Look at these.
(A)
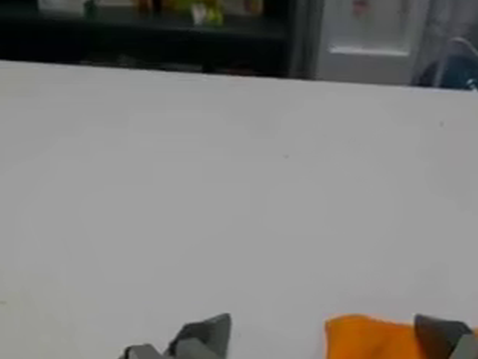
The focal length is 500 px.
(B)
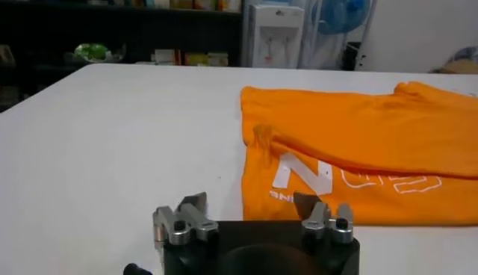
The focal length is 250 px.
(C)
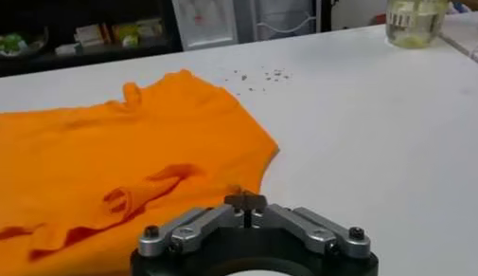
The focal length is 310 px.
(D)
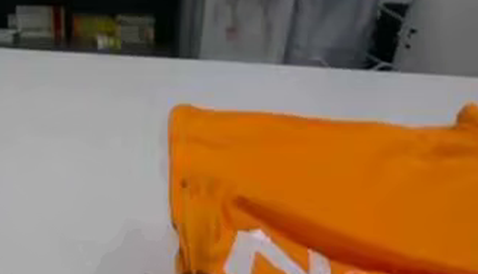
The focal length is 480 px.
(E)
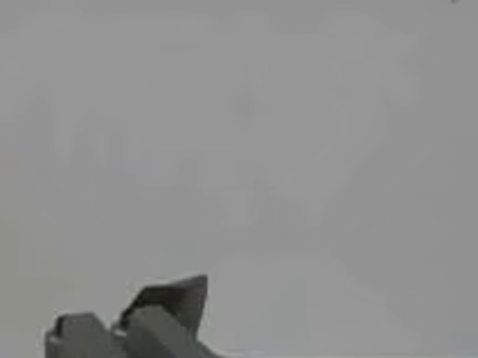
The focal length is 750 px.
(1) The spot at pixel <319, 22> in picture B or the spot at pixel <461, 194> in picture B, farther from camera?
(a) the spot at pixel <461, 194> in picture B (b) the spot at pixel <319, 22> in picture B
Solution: b
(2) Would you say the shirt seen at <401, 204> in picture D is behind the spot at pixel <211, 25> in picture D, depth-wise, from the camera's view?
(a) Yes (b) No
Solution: b
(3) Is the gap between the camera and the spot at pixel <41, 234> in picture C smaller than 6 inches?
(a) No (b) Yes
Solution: a
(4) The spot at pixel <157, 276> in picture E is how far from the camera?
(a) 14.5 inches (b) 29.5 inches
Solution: a
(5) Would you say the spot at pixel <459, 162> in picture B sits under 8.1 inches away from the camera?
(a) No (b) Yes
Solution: a
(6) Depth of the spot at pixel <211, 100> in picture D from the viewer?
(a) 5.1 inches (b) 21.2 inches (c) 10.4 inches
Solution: b
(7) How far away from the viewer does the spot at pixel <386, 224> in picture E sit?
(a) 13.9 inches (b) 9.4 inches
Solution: a
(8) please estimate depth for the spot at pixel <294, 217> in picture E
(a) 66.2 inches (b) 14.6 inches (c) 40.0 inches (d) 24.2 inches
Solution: b
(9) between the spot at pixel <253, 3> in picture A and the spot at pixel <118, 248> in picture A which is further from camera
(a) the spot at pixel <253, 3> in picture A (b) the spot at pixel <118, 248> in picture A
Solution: a
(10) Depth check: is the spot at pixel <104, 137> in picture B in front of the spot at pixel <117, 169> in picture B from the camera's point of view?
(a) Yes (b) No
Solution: b
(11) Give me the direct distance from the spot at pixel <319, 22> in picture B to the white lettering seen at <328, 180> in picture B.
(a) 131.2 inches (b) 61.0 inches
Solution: b
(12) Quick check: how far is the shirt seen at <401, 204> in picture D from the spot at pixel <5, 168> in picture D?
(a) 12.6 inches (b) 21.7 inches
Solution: a
